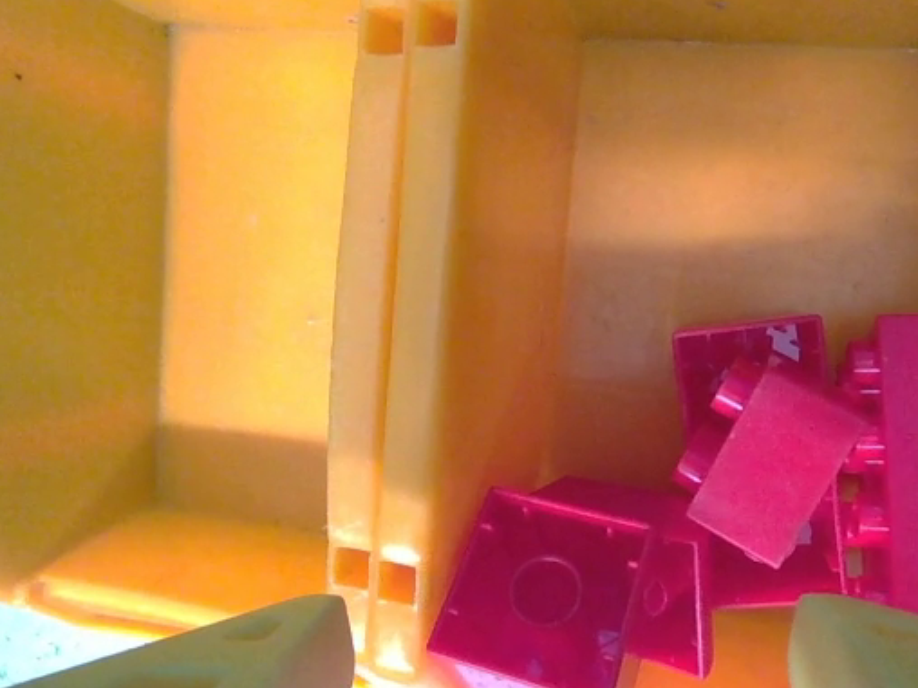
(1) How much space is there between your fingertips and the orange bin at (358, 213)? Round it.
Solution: around 7cm
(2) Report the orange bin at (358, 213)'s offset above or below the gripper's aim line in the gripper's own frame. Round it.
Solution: 4cm up
